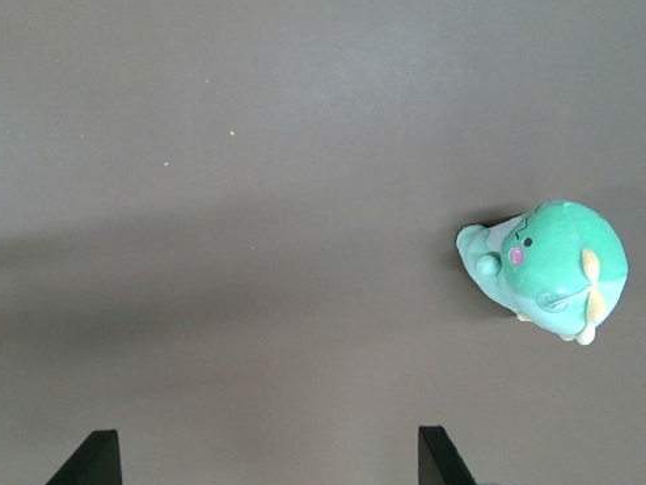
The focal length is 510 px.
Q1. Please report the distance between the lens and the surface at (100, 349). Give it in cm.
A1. Approximately 61.6 centimetres.

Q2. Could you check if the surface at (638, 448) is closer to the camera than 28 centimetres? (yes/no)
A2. no

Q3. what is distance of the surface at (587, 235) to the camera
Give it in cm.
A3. Close to 43.9 centimetres.

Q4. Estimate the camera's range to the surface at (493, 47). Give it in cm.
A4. Somewhere near 56.5 centimetres.

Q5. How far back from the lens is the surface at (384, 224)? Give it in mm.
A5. The camera is 601 millimetres from the surface at (384, 224).

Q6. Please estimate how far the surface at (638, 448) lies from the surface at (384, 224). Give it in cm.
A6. 47.0 centimetres or so.

